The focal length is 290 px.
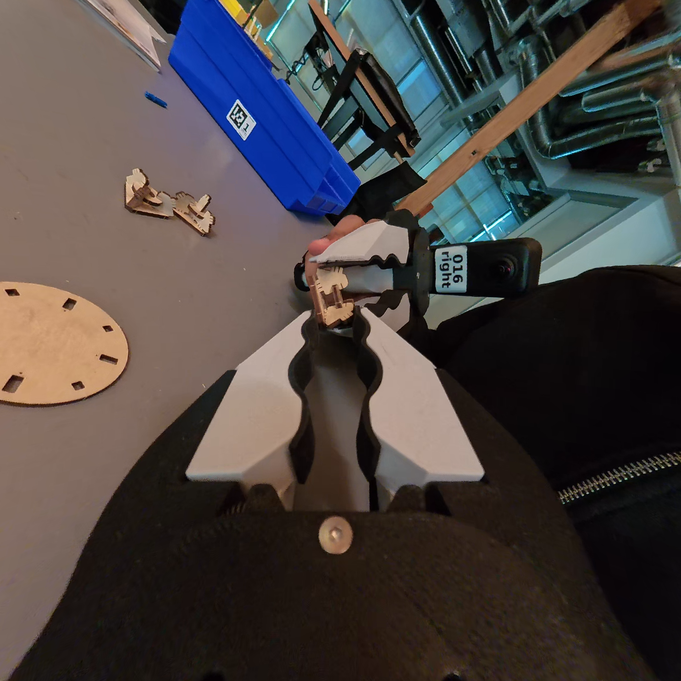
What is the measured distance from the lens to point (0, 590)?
2.83 inches

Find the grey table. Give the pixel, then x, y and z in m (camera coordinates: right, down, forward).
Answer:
[184,280], at (-0.101, -0.039, 0.185)

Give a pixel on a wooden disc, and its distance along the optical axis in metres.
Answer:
(55, 346), 0.108 metres

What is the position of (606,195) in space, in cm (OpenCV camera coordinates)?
(261.3, -141.9, 280.4)

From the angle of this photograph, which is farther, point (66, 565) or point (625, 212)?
point (625, 212)

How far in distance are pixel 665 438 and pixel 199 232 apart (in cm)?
34.2

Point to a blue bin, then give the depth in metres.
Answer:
[258, 121], 0.403 metres

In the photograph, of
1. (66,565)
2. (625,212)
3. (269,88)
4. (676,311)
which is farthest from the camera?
(625,212)

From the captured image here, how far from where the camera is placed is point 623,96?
204.2 centimetres

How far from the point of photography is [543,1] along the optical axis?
281.0 centimetres

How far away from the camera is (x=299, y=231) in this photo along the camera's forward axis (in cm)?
43.1

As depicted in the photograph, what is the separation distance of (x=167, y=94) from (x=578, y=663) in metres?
0.514

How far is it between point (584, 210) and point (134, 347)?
4.194 m

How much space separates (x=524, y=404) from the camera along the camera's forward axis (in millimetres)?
228

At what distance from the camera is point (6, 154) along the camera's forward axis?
5.52 inches

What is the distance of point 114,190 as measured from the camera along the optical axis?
7.21 inches

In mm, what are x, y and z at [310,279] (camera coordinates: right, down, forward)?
(-14, -30, 140)

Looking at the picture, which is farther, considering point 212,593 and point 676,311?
point 676,311

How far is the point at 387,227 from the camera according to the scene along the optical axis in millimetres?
174

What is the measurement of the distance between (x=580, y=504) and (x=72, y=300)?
0.290 meters
